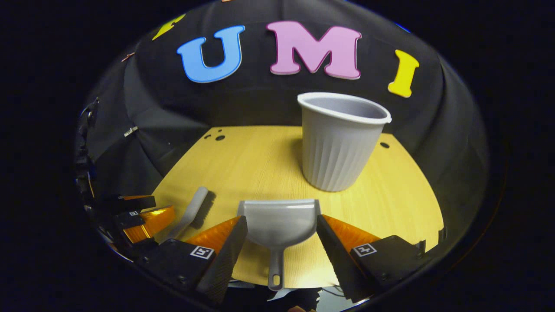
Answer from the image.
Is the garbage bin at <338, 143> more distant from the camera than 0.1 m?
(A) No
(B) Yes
(B) Yes

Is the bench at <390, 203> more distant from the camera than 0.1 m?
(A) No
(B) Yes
(B) Yes

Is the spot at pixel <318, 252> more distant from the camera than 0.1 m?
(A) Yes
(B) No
(A) Yes

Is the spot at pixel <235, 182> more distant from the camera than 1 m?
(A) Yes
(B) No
(B) No

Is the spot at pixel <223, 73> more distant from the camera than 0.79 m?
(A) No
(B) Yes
(A) No

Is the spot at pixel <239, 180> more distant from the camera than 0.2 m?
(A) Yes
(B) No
(A) Yes

